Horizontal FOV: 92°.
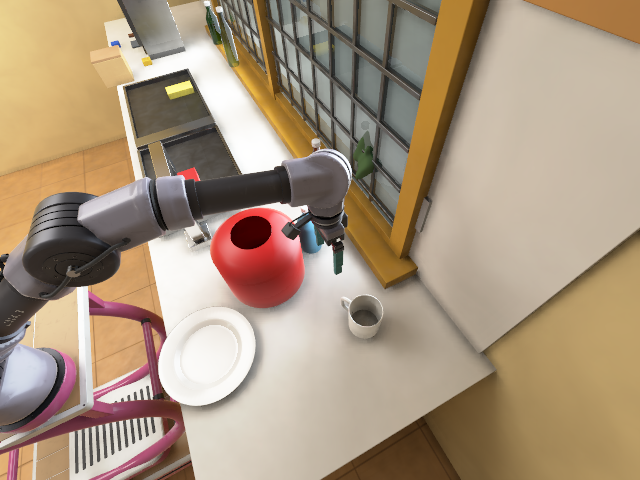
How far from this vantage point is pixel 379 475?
140.7cm

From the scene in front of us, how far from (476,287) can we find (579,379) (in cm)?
23.4

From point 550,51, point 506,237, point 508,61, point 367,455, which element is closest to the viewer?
point 550,51

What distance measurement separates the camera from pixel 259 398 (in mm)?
780

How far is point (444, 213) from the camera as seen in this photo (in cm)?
70.7

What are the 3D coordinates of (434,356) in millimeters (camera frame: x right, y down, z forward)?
(300, 305, 814)

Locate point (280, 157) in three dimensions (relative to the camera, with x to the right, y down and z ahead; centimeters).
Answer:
(-16.7, -34.8, 131.2)

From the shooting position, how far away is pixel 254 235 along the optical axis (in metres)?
1.01

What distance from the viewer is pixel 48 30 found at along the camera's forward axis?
226.6 cm

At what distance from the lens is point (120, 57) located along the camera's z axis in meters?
1.67

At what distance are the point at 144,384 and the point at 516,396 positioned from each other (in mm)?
1483

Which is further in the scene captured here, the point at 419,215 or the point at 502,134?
the point at 419,215

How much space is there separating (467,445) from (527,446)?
0.43 metres

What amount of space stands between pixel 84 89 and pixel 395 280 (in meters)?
3.10

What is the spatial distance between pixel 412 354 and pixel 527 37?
27.65 inches

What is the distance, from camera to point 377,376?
2.606 ft

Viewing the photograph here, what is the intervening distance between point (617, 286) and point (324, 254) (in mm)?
708

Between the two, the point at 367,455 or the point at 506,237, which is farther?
the point at 367,455

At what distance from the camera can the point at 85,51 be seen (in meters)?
2.44

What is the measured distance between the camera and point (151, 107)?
62.14 inches

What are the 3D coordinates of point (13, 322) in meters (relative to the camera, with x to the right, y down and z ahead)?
(-0.489, 0.132, 0.496)

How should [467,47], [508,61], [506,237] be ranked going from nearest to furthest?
[508,61], [467,47], [506,237]

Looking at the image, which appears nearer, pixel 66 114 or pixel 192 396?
pixel 192 396
